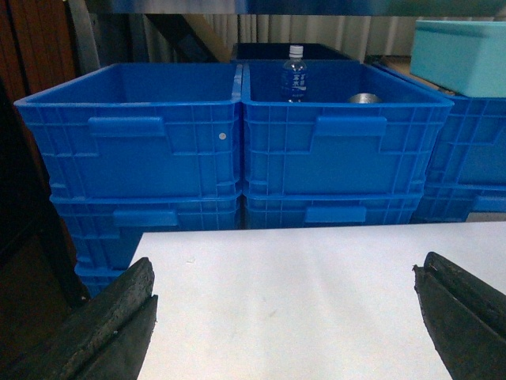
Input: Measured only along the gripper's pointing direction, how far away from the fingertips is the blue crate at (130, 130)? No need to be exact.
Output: Around 35 centimetres forward.
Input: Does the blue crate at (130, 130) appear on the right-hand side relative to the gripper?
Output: No.
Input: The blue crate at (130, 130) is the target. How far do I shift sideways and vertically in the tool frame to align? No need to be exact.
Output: Shift 18 centimetres left and 7 centimetres down.
